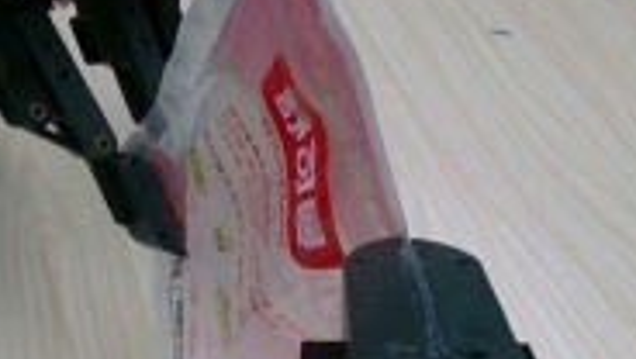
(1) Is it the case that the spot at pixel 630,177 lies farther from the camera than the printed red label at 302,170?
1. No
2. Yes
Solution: 2
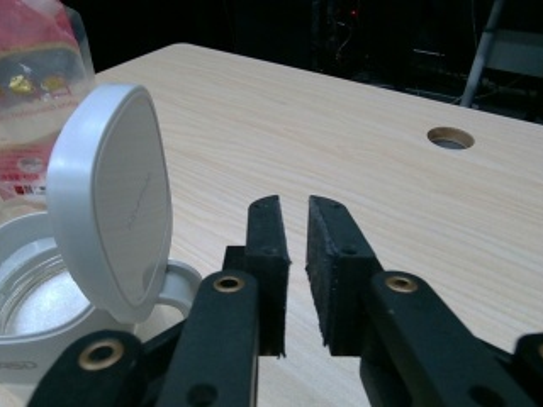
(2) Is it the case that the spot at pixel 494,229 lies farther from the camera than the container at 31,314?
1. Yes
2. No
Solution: 1
